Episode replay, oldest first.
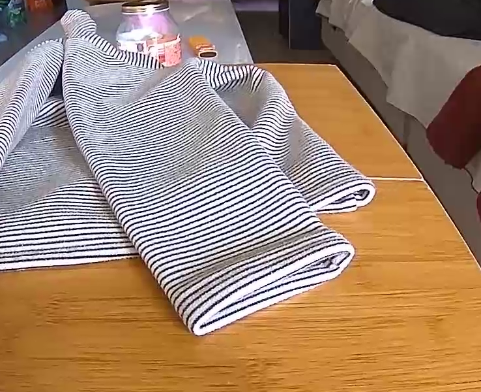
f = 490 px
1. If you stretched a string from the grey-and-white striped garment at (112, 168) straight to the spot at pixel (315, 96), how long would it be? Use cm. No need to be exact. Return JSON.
{"result_cm": 25}
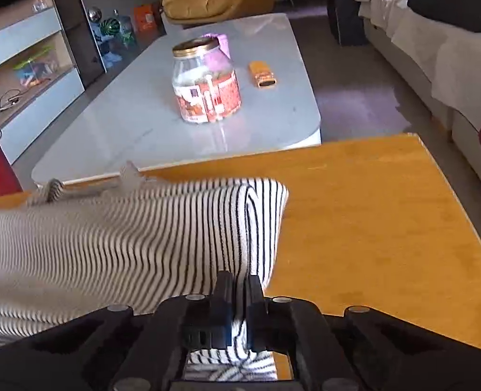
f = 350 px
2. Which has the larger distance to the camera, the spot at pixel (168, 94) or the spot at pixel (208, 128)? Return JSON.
{"result": "spot at pixel (168, 94)"}
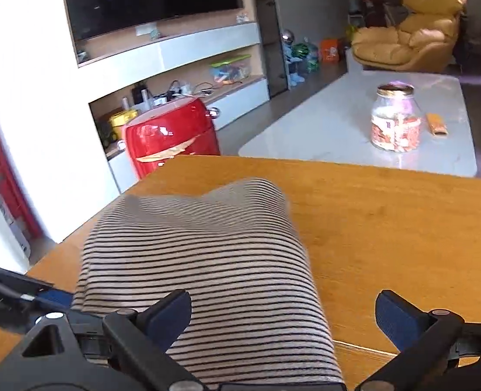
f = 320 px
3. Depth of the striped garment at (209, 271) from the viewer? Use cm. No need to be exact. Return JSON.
{"result_cm": 17}
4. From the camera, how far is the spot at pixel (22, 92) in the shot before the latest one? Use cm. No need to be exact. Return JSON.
{"result_cm": 207}
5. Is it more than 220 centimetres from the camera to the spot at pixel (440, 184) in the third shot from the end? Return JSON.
{"result": false}
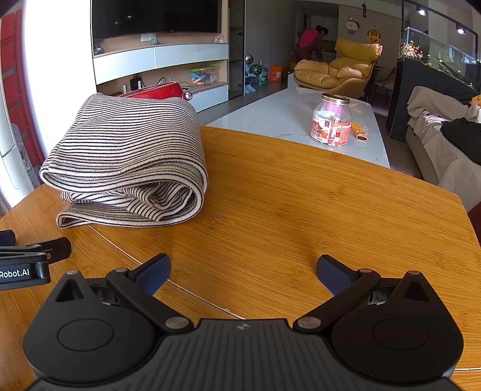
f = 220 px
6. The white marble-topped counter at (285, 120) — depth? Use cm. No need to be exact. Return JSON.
{"result_cm": 77}
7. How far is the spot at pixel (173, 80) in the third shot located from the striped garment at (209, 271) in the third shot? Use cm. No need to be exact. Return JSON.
{"result_cm": 241}
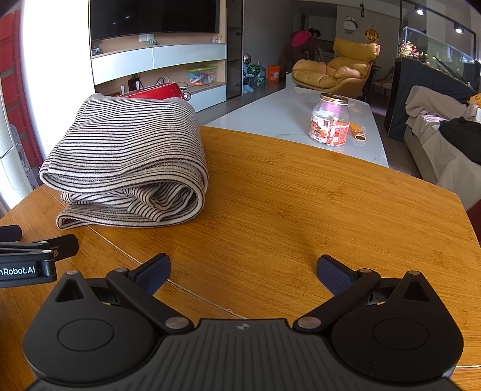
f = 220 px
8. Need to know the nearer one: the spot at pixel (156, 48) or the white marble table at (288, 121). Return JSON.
{"result": "white marble table at (288, 121)"}
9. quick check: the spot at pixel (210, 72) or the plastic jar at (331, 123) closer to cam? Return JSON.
{"result": "plastic jar at (331, 123)"}
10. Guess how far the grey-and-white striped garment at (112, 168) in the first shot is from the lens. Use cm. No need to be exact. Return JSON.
{"result_cm": 30}
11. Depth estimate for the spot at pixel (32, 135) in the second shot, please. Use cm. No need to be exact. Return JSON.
{"result_cm": 193}
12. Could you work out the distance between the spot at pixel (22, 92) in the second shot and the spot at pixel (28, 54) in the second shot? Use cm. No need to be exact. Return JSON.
{"result_cm": 31}
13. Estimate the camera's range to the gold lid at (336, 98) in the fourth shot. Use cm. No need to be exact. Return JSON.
{"result_cm": 54}
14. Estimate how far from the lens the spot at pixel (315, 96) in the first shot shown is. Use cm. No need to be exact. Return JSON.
{"result_cm": 47}
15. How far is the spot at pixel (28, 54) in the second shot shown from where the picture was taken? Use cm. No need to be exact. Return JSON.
{"result_cm": 209}
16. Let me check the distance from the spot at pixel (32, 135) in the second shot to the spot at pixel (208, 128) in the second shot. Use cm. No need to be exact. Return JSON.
{"result_cm": 183}
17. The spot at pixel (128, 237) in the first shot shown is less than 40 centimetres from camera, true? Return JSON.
{"result": true}
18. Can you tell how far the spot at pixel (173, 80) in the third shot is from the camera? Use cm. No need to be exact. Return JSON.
{"result_cm": 234}
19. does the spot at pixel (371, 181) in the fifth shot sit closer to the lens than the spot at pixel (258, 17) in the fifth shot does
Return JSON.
{"result": true}
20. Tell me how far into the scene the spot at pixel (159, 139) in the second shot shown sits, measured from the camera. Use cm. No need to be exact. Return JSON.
{"result_cm": 63}
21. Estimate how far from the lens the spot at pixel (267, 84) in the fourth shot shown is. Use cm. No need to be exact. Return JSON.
{"result_cm": 367}
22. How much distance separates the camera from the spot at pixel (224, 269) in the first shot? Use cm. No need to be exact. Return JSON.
{"result_cm": 22}
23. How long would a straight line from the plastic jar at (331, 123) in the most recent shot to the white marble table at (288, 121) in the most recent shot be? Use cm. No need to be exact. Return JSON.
{"result_cm": 24}
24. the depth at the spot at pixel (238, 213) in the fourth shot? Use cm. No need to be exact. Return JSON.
{"result_cm": 20}
